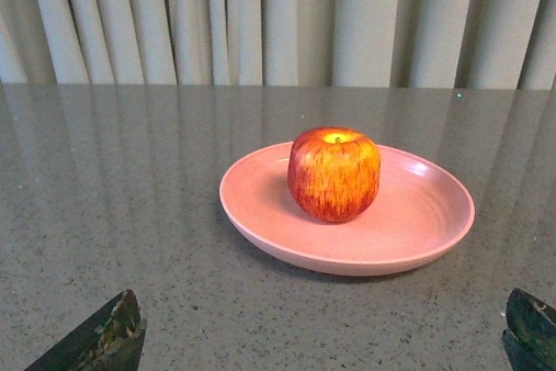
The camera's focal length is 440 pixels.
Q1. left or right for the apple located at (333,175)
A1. Right

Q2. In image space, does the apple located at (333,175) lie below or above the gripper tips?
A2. Above

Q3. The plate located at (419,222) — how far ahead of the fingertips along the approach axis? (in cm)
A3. 20.9 cm

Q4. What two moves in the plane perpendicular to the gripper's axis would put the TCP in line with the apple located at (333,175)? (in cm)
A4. Right by 3.2 cm; down by 6.6 cm

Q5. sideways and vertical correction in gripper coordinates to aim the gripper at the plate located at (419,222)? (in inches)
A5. Right by 4.0 in; down by 4.4 in

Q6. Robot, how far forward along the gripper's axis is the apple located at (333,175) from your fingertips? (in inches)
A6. 7.8 in

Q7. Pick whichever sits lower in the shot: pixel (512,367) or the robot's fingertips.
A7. Pixel (512,367)

